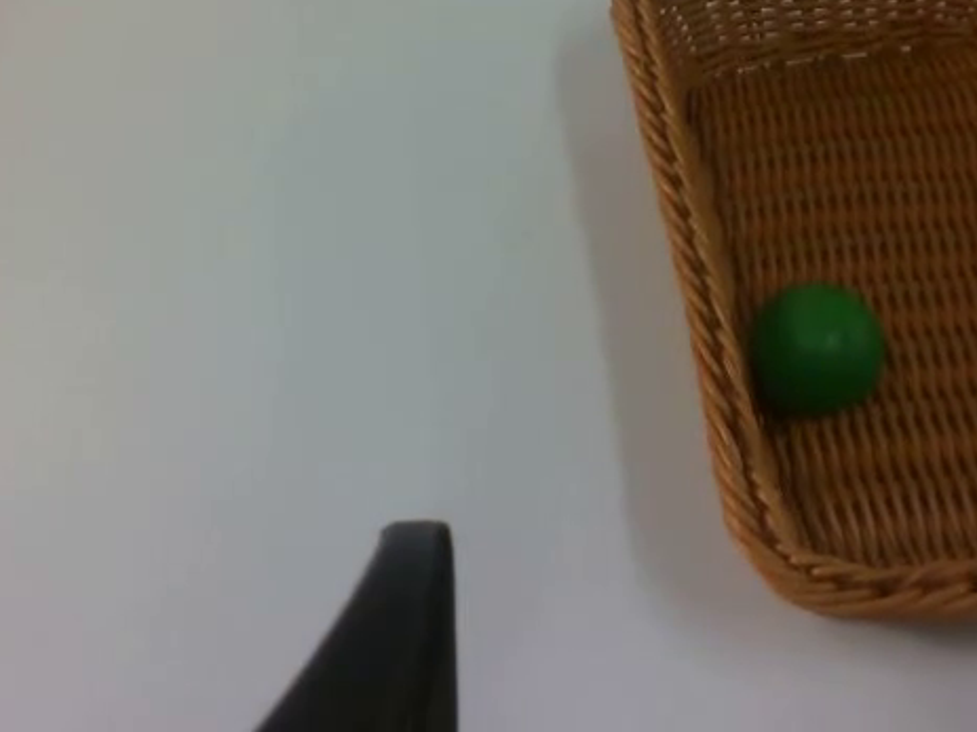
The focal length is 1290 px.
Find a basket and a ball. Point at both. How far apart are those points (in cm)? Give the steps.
Basket: at (665, 163), depth ≈ 47.3 cm
Ball: at (813, 344), depth ≈ 43.4 cm
Offset in the image plane ≈ 7.7 cm
Depth offset = 47.3 − 43.4 = 3.9 cm
Distance = √(offset in the image plane² + depth offset²) = √(7.7² + 3.9²) = 8.6 cm
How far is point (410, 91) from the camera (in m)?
0.593
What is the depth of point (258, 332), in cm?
50.4
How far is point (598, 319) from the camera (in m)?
0.499
